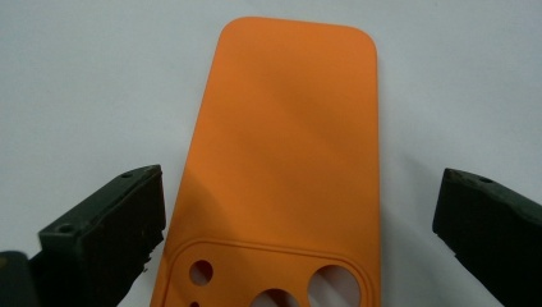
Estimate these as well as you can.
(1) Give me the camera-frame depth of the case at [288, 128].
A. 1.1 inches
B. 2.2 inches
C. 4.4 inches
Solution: C
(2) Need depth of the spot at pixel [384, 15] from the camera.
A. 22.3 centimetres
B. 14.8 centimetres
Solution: B
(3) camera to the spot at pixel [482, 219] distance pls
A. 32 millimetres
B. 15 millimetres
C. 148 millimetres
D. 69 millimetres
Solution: D
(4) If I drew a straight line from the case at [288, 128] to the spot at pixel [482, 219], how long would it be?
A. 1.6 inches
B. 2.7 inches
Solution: B
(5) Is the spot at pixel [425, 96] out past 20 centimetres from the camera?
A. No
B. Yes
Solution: A
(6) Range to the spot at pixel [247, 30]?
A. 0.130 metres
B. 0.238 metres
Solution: A
